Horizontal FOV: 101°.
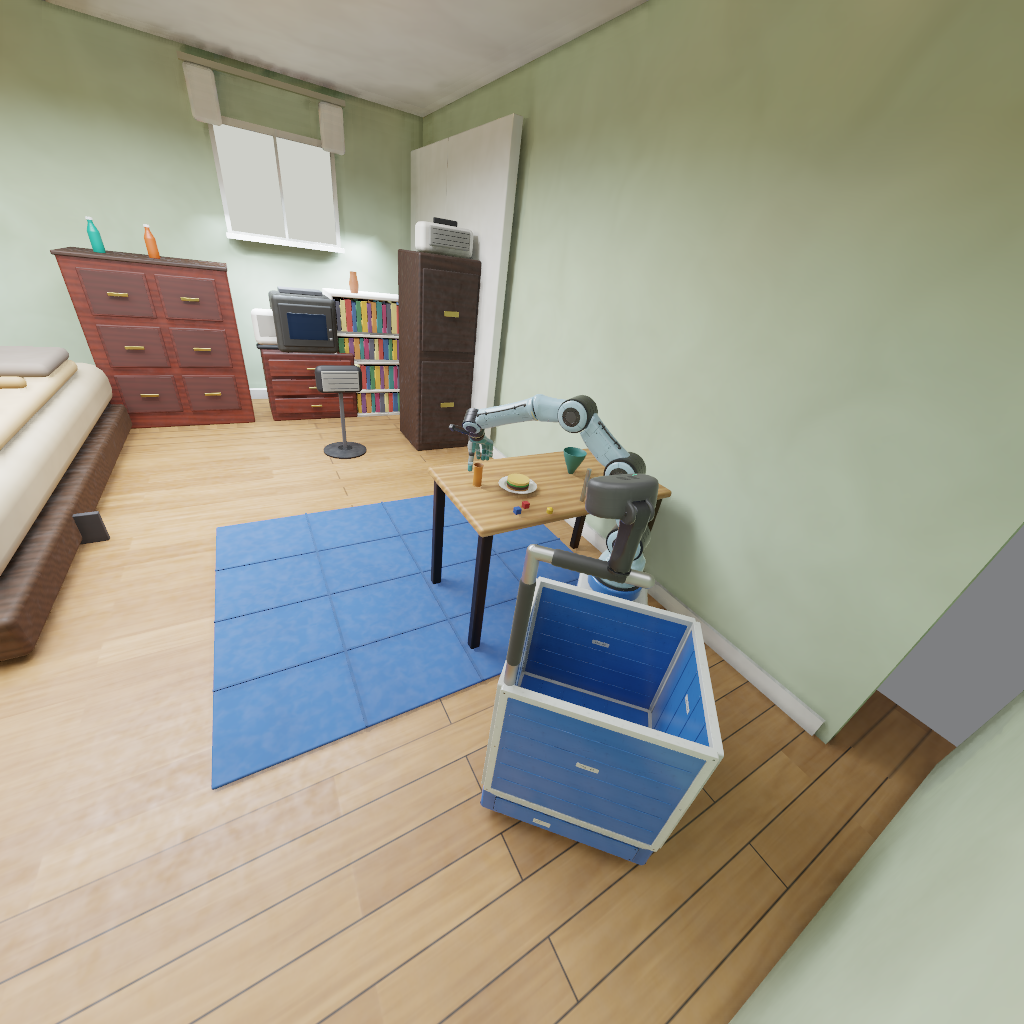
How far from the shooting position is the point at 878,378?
145.8cm

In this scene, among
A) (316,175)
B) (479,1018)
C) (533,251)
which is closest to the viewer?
(479,1018)

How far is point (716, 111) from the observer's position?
1.773 m

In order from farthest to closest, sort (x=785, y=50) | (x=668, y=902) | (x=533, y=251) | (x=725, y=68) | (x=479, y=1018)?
(x=533, y=251) → (x=725, y=68) → (x=785, y=50) → (x=668, y=902) → (x=479, y=1018)

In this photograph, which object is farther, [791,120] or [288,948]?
[791,120]

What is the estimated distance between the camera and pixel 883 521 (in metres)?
1.511

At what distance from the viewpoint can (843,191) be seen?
1.456 metres

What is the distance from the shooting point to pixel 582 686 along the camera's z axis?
1.649 metres

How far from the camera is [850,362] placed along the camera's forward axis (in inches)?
59.77

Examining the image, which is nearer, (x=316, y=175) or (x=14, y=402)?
(x=14, y=402)

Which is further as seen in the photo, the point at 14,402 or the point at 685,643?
the point at 14,402

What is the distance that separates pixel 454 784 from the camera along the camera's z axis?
1488mm

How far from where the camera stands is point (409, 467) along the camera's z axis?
3.599m

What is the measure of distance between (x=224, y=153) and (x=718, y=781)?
557.9 centimetres

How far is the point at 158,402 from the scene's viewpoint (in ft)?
11.611

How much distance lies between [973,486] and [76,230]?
5862 mm

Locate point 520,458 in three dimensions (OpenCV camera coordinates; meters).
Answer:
(0.046, -0.289, 2.249)

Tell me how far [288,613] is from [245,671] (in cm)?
34.1

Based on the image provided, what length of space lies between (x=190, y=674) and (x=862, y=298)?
9.623ft

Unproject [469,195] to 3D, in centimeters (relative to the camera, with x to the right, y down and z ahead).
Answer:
(-34.2, -254.5, 335.1)

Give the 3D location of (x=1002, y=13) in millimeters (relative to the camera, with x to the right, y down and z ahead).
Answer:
(1311, -1332, 1114)

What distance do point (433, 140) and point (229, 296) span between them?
2.470 m

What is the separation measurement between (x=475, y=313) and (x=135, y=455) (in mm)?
2874
